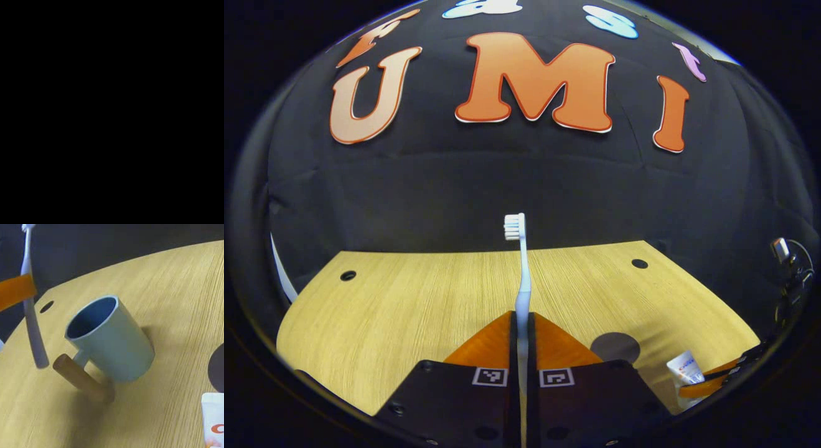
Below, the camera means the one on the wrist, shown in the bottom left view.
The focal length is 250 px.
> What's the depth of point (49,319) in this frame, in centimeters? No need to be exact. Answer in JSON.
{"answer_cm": 57}
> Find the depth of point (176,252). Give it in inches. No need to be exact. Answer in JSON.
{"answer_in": 20}
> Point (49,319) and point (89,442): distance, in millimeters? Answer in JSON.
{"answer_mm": 390}
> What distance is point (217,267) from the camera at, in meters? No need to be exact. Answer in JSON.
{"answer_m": 0.37}
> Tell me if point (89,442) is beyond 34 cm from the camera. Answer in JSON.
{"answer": false}
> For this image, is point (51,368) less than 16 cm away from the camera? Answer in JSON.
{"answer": false}
